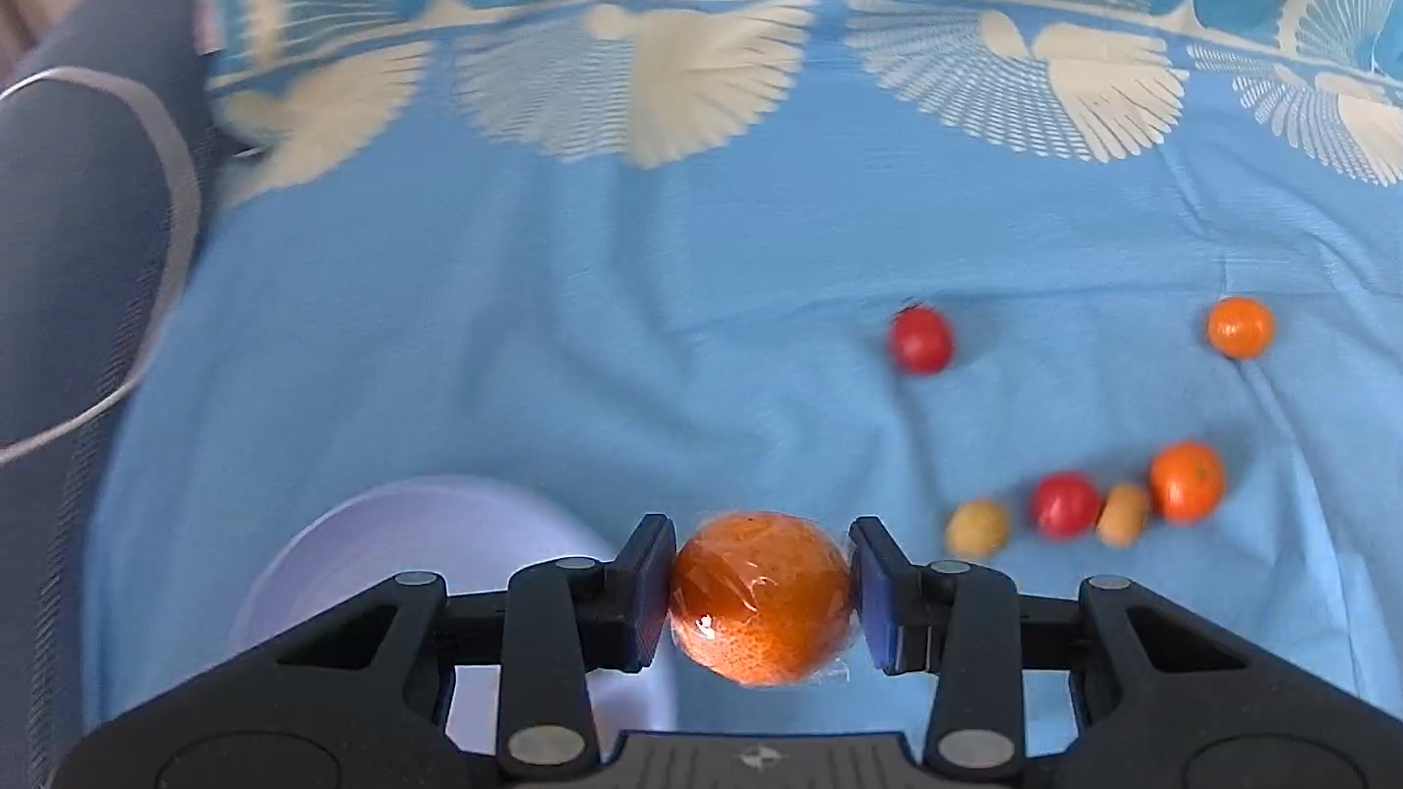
Would the claim 'the mandarin at column 1188, row 479 sits to the left of the yellow fruit at column 975, row 528 from the camera's view' be accurate?
No.
Which way, left or right, is the correct direction to pan the camera to centre the cherry tomato at column 922, row 339?
Right.
When the cherry tomato at column 922, row 339 is spotted before the mandarin at column 1188, row 479 during a straight side-to-side glance across the photo, toward which side, left or right, is the glance moving?
Right.
Scanning this image left to right, as in English, would you reach the small orange fruit at column 1124, row 512 after or before the centre?
After.
Would the NumPy slice img[:, img.shape[1] // 2:] include the small orange fruit at column 1124, row 512?
Yes.
